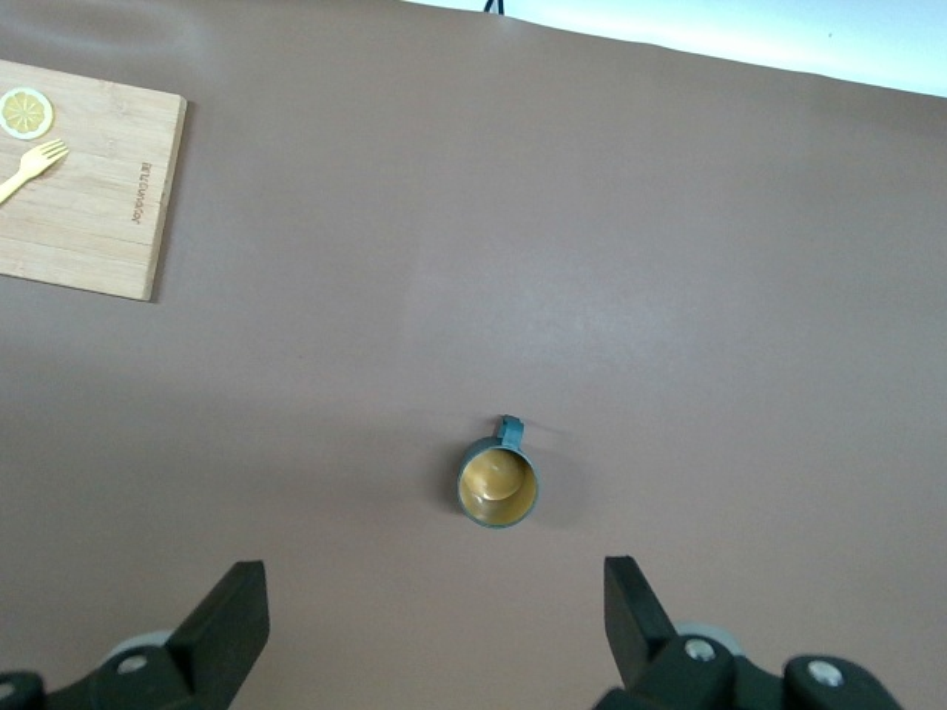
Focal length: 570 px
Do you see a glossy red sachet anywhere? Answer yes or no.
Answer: No.
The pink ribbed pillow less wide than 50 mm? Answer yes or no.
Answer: No pink ribbed pillow visible.
